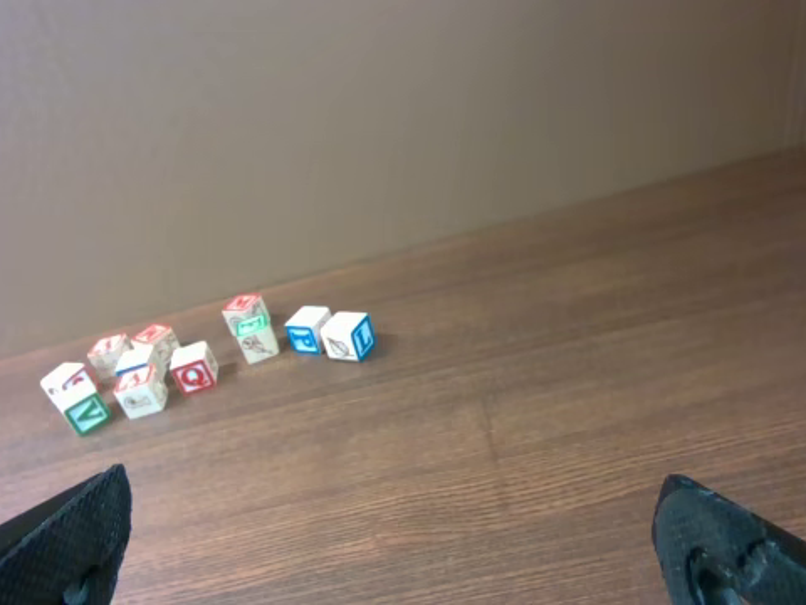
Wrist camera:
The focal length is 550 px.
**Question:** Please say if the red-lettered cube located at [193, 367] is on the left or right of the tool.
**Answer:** left

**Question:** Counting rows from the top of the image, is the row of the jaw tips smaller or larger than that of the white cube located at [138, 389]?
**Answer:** larger

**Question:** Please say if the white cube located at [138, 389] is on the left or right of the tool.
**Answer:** left

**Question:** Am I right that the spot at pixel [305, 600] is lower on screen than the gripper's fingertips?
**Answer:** yes

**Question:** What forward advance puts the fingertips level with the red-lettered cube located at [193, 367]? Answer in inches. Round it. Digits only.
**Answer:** 13

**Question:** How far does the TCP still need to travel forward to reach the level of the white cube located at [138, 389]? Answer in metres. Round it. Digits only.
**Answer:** 0.30

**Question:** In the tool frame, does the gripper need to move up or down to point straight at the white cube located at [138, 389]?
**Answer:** down

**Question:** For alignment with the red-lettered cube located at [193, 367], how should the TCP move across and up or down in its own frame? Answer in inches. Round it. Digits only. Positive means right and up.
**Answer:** -7, -7

